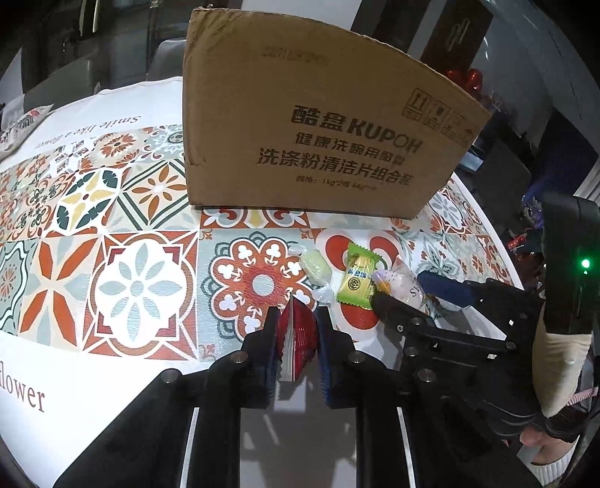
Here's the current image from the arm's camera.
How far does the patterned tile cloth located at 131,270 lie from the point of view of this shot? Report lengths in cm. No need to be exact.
approximately 13 cm
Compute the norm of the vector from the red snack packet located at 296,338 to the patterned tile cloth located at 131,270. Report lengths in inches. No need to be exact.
approximately 5 in
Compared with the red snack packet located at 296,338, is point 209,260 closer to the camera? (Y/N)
N
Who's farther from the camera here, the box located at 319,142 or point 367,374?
the box located at 319,142
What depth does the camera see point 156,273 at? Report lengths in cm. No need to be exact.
approximately 14 cm
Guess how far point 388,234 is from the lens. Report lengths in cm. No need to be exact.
approximately 22 cm
